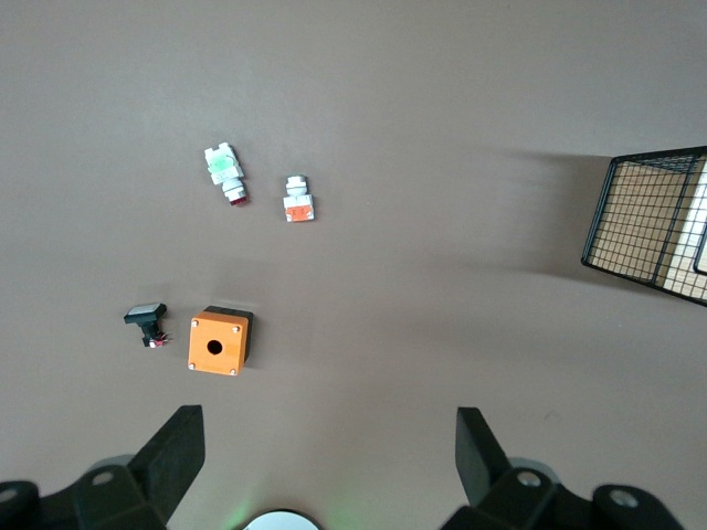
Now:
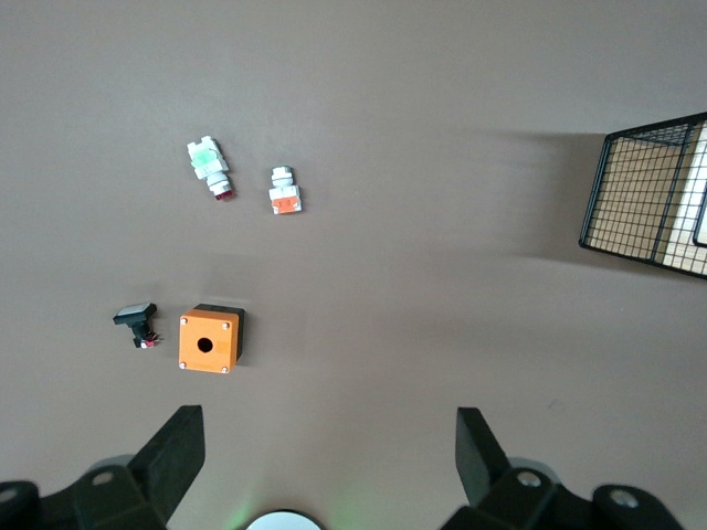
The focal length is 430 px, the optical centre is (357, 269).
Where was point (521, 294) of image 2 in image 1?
[524, 308]
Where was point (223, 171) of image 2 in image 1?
[239, 178]
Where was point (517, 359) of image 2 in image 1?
[517, 370]
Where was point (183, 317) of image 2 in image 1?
[195, 319]
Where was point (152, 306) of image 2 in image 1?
[163, 306]
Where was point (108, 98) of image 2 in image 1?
[128, 101]
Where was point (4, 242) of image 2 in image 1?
[18, 238]
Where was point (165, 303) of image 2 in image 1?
[175, 303]
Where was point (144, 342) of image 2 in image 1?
[153, 342]
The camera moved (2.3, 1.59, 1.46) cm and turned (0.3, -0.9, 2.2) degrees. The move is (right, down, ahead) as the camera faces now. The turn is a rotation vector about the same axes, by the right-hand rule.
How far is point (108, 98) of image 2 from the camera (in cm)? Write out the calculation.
In image 1: (128, 101)
Lens distortion: small
Without the rotation = (128, 101) rotated by (-0.3, 0.9, -2.2) degrees = (131, 114)
Disparity in x = 131 - 108 = 23 px
Pixels from centre = 131 - 357 = -226 px
Depth = (focal length * move right - pixels from centre * move ahead) / disparity = (430 * 2.3 - (-226) * 1.46) / 23 = (989 - (-329.96)) / 23 = 1318.96 / 23 = 57.3 cm
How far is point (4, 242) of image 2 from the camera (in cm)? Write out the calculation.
In image 1: (18, 238)
Lens distortion: small
Without the rotation = (18, 238) rotated by (-0.3, 0.9, -2.2) degrees = (28, 253)
Disparity in x = 28 - 4 = 24 px
Pixels from centre = 28 - 357 = -329 px
Depth = (focal length * move right - pixels from centre * move ahead) / disparity = (430 * 2.3 - (-329) * 1.46) / 24 = (989 - (-480.34)) / 24 = 1469.34 / 24 = 61.2 cm
